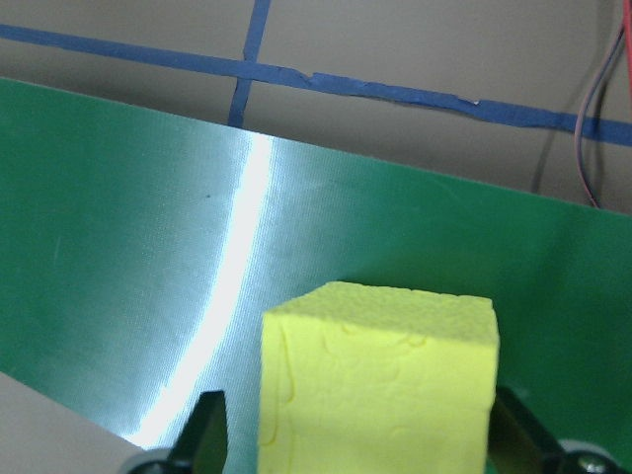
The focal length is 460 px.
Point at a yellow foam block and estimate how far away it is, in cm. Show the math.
Pixel: (375, 386)
Opposite edges: (261, 376), (495, 384)
Apparent size = sqrt((495 - 261)**2 + (384 - 376)**2) = 234 px
Real size ~ 6.4 cm
Depth = focal length * real size / apparent size = 460 * 6.4 / 234 = 12.6 cm
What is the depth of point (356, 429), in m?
0.126
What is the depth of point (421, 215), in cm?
16.3
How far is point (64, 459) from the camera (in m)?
0.322
